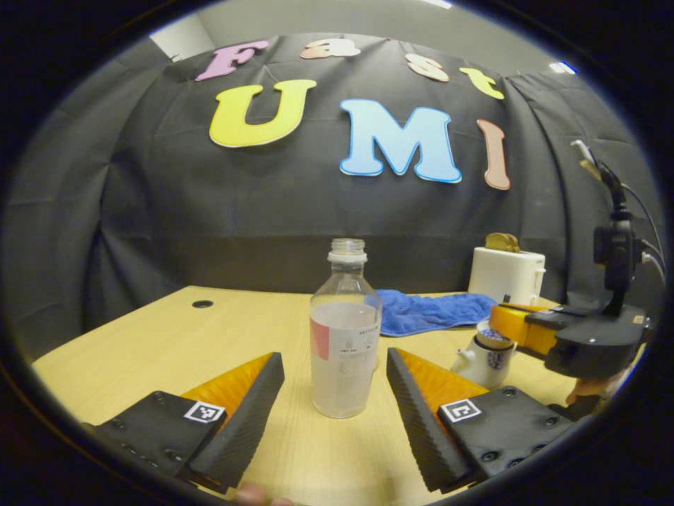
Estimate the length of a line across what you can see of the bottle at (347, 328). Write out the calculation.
Actual size ≈ 5.5 cm
Edge pixels: (310, 328), (380, 328)
Apparent size = 380 - 310 = 70 px
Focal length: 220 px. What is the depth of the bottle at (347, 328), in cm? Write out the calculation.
Depth = focal length × actual size / apparent size = 220 × 5.5 / 70 = 17.3 cm
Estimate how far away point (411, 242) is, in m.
0.652
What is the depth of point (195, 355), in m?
0.282
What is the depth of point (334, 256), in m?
0.165
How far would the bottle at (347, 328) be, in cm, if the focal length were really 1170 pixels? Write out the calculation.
Depth = focal length × actual size / apparent size = 1170 × 5.5 / 70 = 91.9 cm
